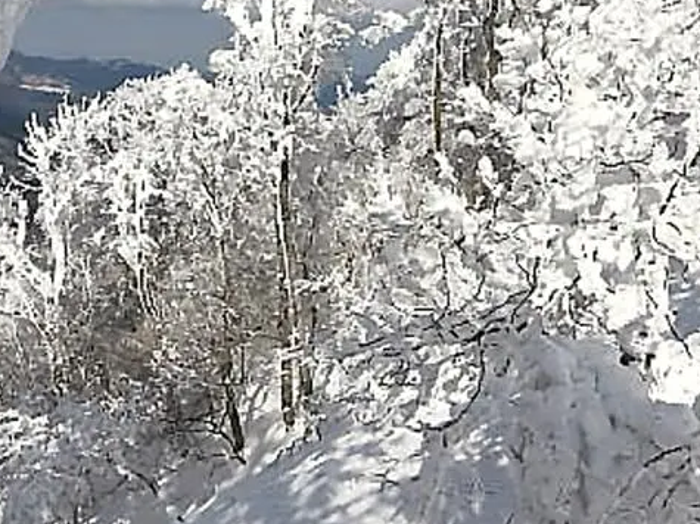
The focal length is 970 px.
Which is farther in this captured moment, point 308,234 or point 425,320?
point 308,234

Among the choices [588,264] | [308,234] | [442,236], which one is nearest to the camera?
[588,264]

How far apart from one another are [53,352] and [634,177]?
59.8ft

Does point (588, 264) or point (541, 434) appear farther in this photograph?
point (588, 264)

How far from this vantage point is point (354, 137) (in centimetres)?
2148

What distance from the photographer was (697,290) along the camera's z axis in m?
12.1

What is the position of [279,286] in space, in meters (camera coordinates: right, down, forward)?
(-1.54, 0.50, 20.91)

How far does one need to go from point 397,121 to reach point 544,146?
2029cm

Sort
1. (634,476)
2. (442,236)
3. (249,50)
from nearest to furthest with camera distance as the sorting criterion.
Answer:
(634,476) < (442,236) < (249,50)

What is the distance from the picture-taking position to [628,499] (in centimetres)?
416

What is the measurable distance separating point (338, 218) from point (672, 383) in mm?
16290

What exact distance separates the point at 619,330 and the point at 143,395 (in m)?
18.5

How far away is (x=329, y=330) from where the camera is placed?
17.4 m

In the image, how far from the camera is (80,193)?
23.0 m

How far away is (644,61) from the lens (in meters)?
6.65

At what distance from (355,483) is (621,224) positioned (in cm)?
620

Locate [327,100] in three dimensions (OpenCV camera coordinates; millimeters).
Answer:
(-424, -3041, 18031)

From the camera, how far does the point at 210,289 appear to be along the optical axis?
854 inches

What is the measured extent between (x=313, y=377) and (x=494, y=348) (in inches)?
564

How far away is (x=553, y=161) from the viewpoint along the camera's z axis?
6.60 meters

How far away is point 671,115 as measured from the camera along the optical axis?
690 centimetres

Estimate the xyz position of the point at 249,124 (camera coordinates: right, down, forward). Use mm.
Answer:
(-1760, -2415, 16729)
